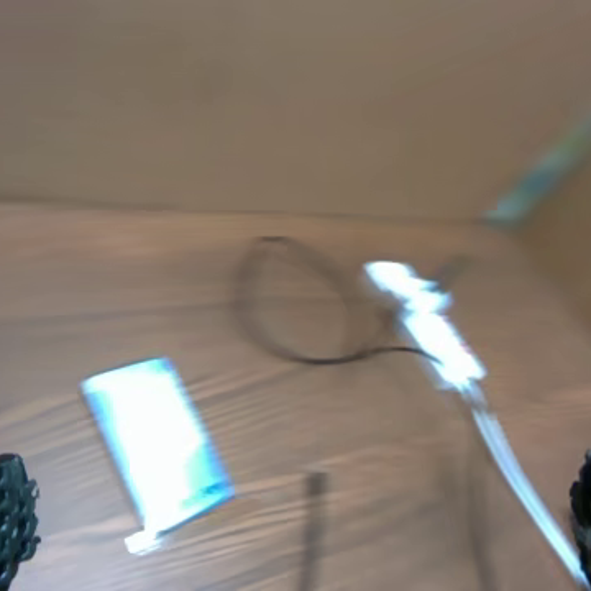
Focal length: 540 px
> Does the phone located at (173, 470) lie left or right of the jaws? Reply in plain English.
My answer: left.
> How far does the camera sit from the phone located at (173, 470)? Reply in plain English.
Around 19 inches.
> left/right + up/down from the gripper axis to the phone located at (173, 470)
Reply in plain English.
It's 4 inches to the left and 11 inches down in the gripper's frame.
